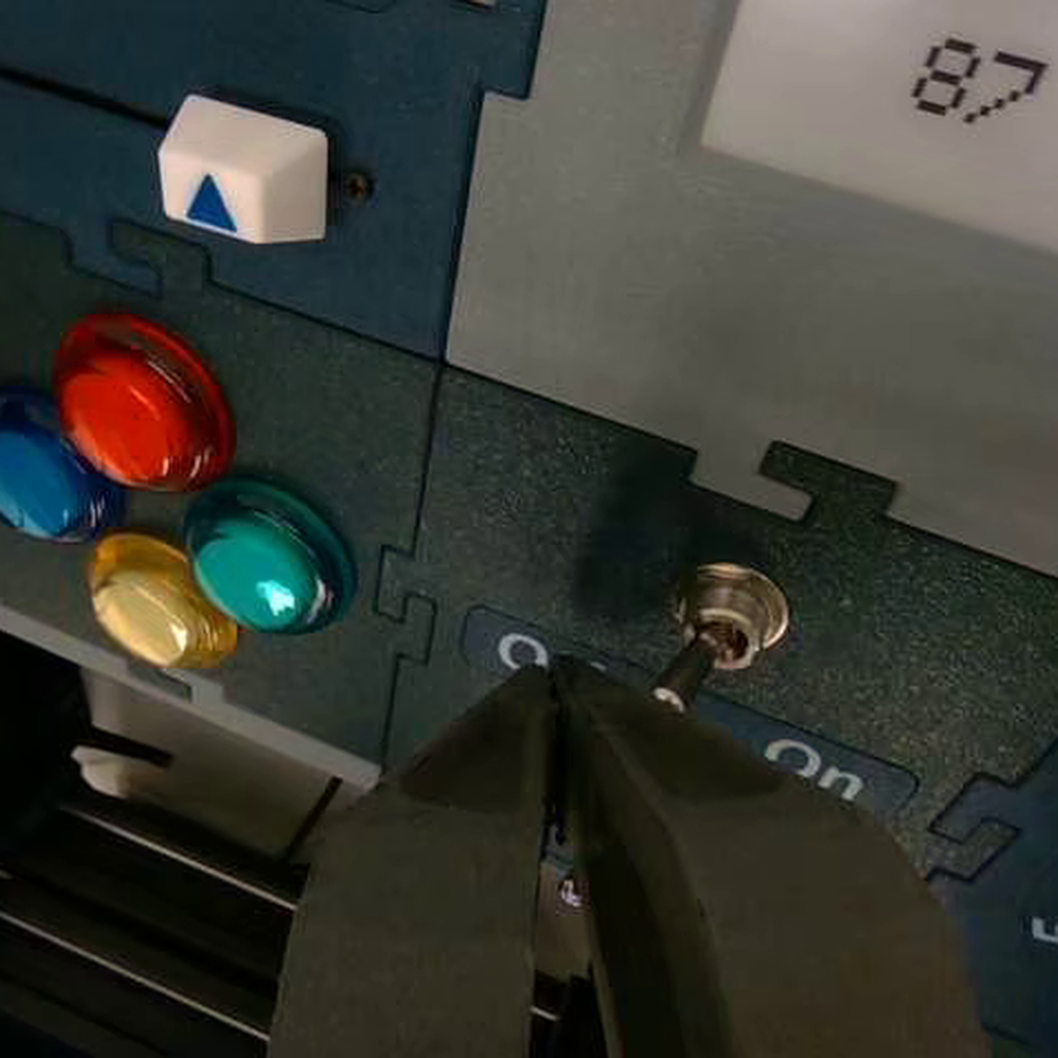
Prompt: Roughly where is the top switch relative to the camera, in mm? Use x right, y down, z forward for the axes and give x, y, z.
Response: (-31, -43, 112)

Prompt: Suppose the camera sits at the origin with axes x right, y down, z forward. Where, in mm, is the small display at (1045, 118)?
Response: (55, -40, 93)

